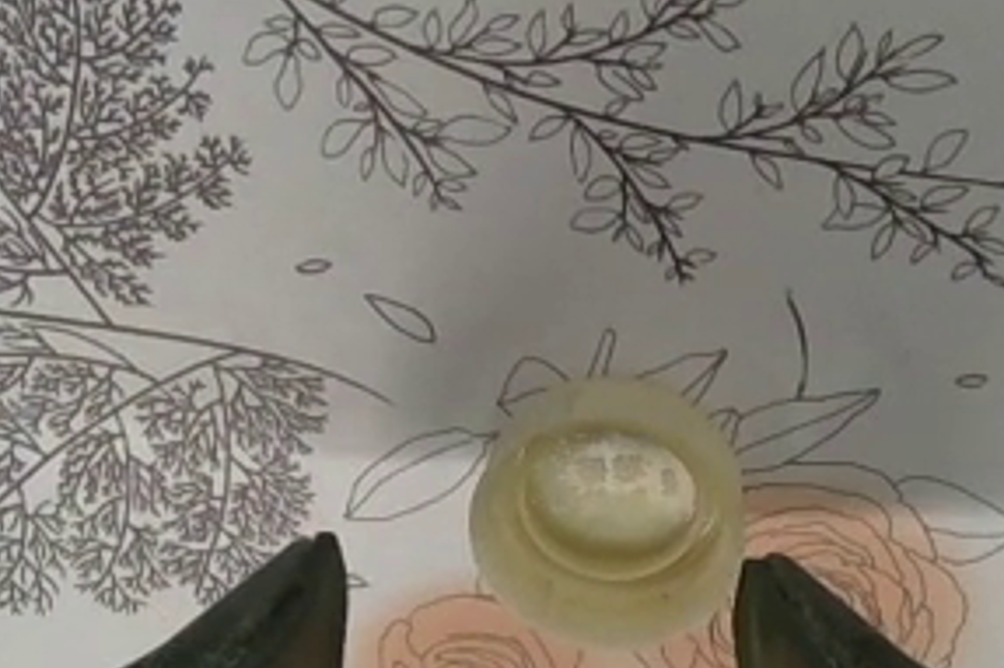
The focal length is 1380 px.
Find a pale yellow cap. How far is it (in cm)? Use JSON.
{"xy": [603, 519], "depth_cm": 14.3}
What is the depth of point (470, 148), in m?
0.145
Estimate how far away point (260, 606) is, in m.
0.121
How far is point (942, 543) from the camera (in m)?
0.159
